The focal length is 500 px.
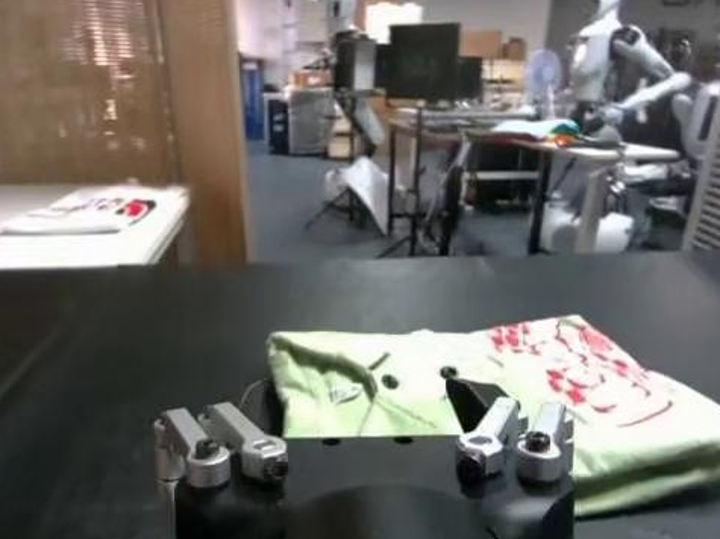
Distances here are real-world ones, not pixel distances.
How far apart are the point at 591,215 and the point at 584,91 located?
129.1cm

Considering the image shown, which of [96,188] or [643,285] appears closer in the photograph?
[643,285]

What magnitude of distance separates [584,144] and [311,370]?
1750 mm

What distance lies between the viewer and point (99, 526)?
0.945 ft

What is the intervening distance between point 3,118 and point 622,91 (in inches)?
114.35

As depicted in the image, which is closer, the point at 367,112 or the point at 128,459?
the point at 128,459

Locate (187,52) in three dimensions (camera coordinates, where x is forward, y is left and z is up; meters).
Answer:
(1.136, 0.402, 0.505)

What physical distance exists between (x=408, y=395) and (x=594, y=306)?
1.135ft

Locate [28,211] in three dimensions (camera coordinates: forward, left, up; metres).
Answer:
(0.914, 0.633, 0.111)

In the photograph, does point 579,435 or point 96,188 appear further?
point 96,188

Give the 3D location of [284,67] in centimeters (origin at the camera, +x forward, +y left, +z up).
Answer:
(661.2, 101.8, 270.2)

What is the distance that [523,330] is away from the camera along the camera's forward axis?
44.1 centimetres

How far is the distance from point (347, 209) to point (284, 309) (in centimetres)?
336.7

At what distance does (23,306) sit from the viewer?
1.800 ft

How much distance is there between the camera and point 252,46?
254.52 inches

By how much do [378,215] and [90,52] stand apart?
228.8cm

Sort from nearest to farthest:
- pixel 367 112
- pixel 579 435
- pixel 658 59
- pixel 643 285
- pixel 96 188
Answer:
pixel 579 435 → pixel 643 285 → pixel 96 188 → pixel 658 59 → pixel 367 112

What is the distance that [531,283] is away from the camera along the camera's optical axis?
645 millimetres

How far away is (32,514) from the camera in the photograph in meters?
0.293

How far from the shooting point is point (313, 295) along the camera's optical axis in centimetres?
59.4

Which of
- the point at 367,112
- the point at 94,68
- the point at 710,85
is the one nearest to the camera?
the point at 94,68

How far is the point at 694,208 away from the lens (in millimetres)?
1597

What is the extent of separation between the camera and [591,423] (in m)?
0.329
